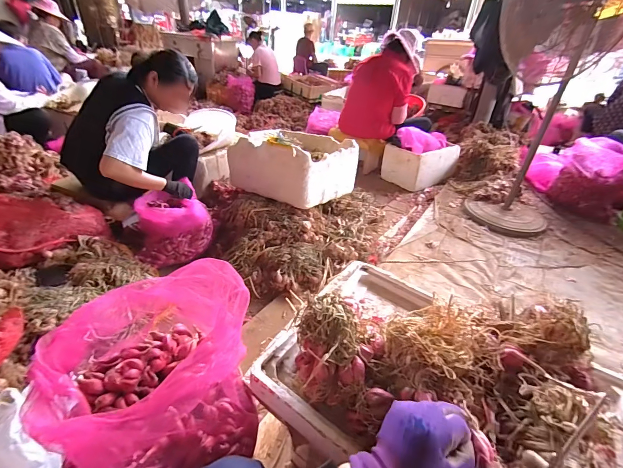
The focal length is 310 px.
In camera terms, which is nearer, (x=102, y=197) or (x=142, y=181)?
(x=142, y=181)

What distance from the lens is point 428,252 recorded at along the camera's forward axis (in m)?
1.49

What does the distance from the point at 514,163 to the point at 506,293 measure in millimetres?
1192

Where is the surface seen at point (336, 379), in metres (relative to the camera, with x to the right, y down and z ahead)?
(0.038, 0.223, 0.475)

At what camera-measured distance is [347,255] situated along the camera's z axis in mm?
1364

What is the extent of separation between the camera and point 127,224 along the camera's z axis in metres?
1.54

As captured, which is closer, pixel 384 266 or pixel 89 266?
pixel 89 266

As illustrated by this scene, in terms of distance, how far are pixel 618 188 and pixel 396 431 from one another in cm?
220.8

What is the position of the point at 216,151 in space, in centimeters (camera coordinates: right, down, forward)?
(-54.8, -47.6, 178.5)

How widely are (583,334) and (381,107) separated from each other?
1.97 metres

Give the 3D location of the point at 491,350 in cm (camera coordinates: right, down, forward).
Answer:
(28.6, 18.5, 49.3)

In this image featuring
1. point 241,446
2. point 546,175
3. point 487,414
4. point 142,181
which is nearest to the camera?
point 487,414

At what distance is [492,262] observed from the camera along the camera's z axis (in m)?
1.45

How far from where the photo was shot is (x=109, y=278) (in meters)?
1.09

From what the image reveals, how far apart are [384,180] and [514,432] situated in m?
1.99

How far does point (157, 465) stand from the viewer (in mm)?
446

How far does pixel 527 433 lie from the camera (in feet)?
1.37

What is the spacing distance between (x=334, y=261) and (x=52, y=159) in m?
1.70

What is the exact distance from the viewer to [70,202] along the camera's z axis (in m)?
1.28

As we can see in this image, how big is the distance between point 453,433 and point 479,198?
1875 mm

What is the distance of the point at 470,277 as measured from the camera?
4.494 feet

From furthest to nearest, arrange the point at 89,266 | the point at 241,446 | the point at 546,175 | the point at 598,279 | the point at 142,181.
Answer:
the point at 546,175
the point at 598,279
the point at 142,181
the point at 89,266
the point at 241,446

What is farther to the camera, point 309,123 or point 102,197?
point 309,123
